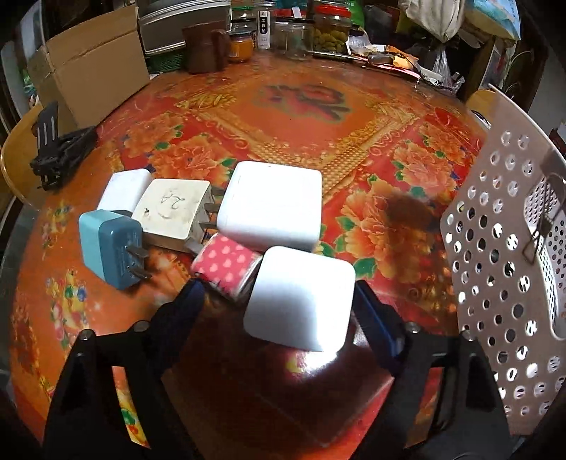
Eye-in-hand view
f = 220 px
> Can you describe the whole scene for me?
Black gripper fingers reach in from the bottom of the view around a white block, which sits in a cluster with other white, teal and pink dotted pieces, some with visible prongs. A pale container full of round holes stands on the right. Jars, a brown cup, a cardboard box and other clutter line the far end of the shiny floral table.
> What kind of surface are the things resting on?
They are on a glossy orange-red tabletop with a floral pattern.
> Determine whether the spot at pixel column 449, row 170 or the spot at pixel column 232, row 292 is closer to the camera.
the spot at pixel column 232, row 292
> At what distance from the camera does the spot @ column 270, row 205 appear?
Depth: 4.7 inches.
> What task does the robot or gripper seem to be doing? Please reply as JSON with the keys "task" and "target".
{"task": "grasping or placing an object among a small cluster of similar items", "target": "white rounded-square block between the gripper's fingers"}
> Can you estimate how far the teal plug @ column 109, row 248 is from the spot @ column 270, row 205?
I'd say 3.9 inches.
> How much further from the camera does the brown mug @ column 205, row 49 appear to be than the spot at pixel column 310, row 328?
Approximately 8.0 inches.
